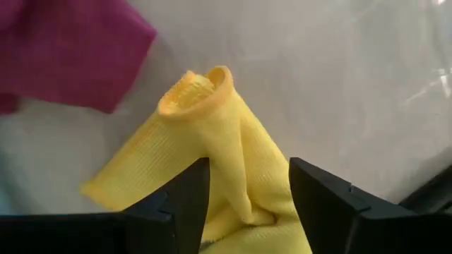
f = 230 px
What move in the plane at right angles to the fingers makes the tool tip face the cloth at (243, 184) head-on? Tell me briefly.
0.4 centimetres left and 1.3 centimetres down.
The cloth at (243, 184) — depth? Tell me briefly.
11.9 centimetres or so.
